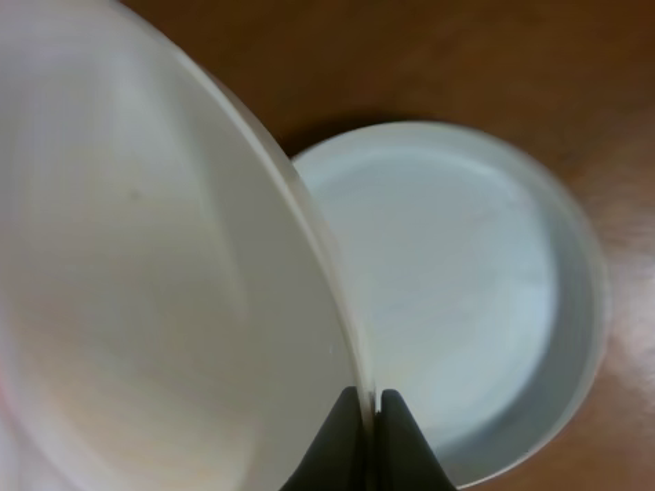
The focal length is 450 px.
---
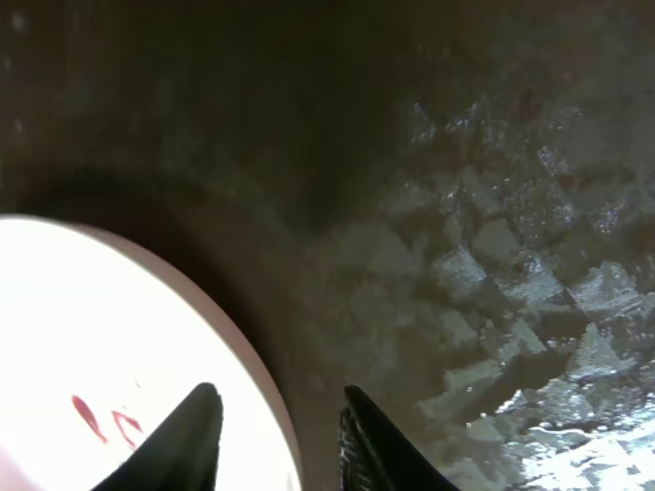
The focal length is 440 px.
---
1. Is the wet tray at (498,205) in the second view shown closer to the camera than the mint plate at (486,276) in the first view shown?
yes
